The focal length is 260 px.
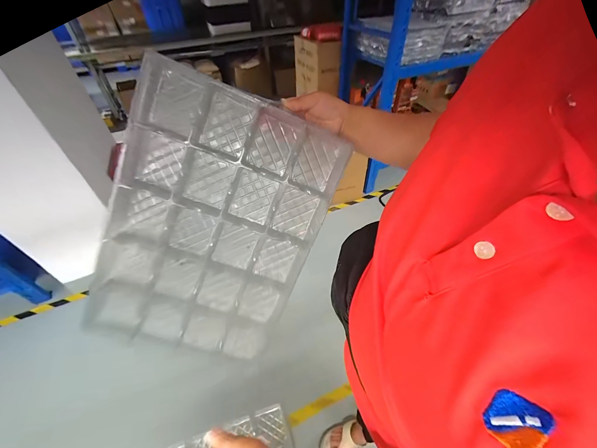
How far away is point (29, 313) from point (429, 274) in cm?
202.9

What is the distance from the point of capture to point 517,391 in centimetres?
12.7

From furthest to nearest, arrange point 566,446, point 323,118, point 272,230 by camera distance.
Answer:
point 272,230 → point 323,118 → point 566,446

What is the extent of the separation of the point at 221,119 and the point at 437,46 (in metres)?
1.617

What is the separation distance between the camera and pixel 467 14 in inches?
56.26

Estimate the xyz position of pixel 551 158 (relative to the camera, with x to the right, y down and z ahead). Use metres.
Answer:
(0.142, -0.037, 0.144)

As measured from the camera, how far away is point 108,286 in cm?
42.6

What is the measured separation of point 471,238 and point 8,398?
1625 millimetres

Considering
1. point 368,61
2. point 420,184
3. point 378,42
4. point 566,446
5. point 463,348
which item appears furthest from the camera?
point 368,61

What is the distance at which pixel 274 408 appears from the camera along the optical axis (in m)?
0.639

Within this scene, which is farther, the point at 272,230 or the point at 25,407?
the point at 25,407

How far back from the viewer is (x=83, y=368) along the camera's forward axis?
3.800ft

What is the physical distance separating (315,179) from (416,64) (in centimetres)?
144.4

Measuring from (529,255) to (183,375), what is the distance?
152.0cm

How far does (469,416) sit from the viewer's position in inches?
5.50

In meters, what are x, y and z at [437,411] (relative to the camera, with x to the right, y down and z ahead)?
(0.085, 0.115, 0.156)

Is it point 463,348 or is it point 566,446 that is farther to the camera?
point 463,348

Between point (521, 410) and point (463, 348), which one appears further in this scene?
point (463, 348)

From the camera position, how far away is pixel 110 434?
107.2 centimetres

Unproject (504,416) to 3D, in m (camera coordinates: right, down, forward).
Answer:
(0.103, 0.097, 0.128)

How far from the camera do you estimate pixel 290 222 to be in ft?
1.439

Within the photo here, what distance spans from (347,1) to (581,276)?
2.008 meters

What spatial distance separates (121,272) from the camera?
1.395ft
